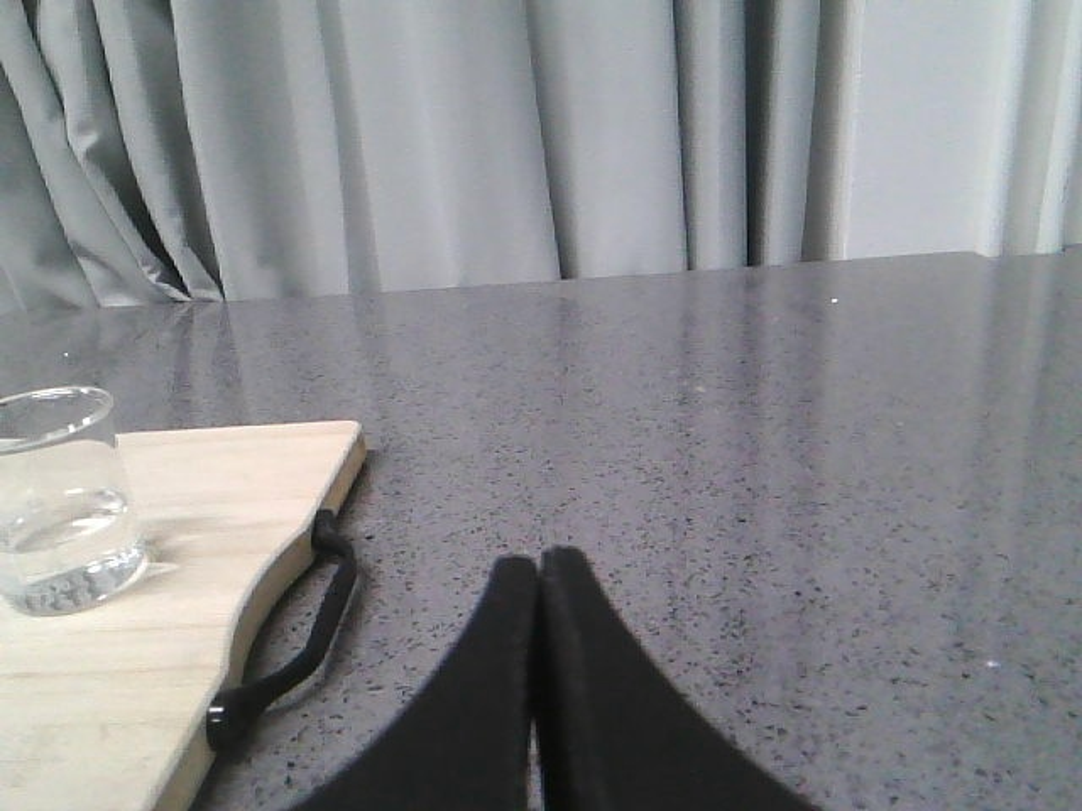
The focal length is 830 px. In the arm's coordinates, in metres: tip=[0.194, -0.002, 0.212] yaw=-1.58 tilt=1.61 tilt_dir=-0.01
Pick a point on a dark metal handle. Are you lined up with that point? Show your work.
Dark metal handle: at (234, 708)
Where the gripper would land, going straight down: below the image
Error right in the image ≈ -0.095 m
Error up in the image ≈ 0.088 m
Image right, in the arm's axes = (cos(yaw), sin(yaw)) = (cos(-1.58), sin(-1.58)) = (-0.009, -1.000)
Image up, in the arm's axes = (-sin(yaw), cos(yaw)) = (1.000, -0.009)
Move = error right * image right + error up * image up = -0.095 * (-0.009, -1.000) + 0.088 * (1.000, -0.009) = (0.089, 0.094) m
New position = tip + move = (0.194, -0.002) + (0.089, 0.094) = (0.283, 0.092) m
Distance to move = sqrt(0.089^2 + 0.094^2) = 0.129 m
Lined up (within 0.02 m)? 0.129 >= 0.02, so no
